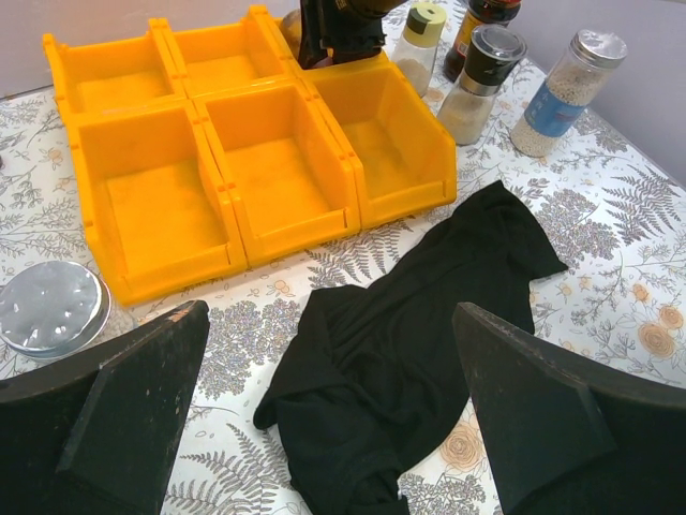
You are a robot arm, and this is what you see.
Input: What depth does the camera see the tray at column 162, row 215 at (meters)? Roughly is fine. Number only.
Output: 0.44
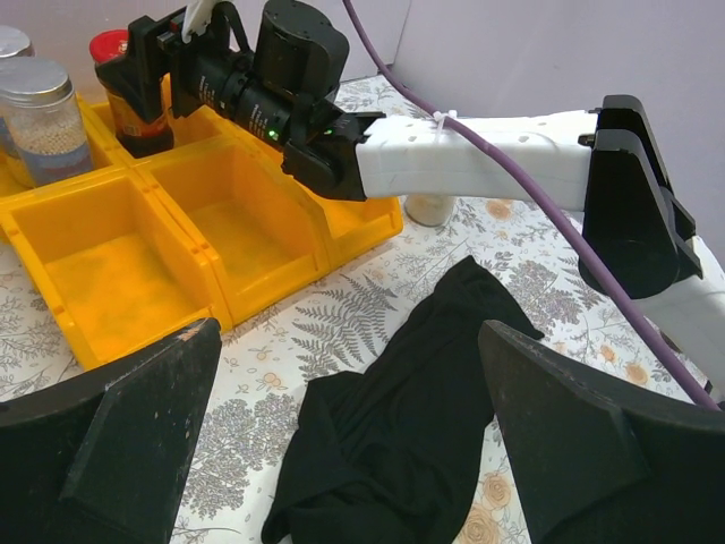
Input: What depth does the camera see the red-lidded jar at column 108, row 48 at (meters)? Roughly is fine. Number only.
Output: 0.44
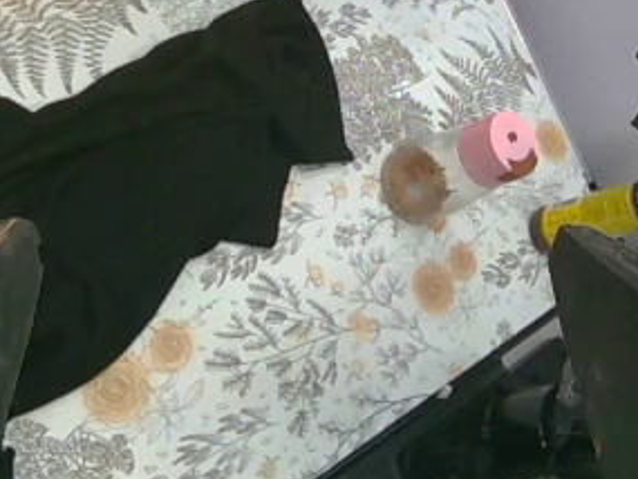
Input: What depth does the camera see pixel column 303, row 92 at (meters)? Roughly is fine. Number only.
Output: 0.61
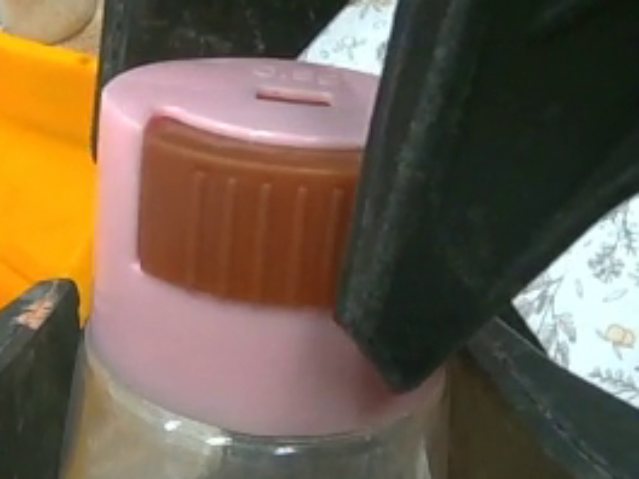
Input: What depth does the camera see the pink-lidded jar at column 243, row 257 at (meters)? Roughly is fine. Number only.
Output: 0.10
